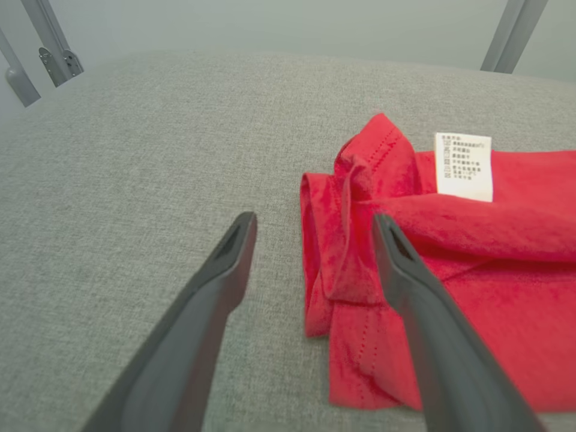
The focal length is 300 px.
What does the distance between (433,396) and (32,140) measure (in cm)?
30.8

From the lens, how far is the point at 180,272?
0.148 meters

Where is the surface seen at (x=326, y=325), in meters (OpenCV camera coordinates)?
(0.016, 0.046, 0.125)

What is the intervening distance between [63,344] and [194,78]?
25.2 cm

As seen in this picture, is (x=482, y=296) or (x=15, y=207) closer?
(x=482, y=296)

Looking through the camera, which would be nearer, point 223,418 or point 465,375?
point 465,375

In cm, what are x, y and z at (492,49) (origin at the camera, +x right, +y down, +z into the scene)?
(41.8, -34.1, 55.3)

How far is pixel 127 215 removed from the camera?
0.173 m

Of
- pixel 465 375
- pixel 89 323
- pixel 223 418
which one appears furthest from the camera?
pixel 89 323

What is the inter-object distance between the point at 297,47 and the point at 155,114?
48.3 centimetres

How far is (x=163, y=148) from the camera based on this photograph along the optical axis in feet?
0.696

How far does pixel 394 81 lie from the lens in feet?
0.926

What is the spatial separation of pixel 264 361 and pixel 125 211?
4.63 inches

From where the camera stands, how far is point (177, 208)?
6.84 inches

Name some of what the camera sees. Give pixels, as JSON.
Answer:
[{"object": "red hem", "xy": [339, 282]}]

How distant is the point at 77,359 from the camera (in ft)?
0.416

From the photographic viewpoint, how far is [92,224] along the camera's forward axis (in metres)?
0.169

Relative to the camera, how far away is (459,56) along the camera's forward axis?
0.574m
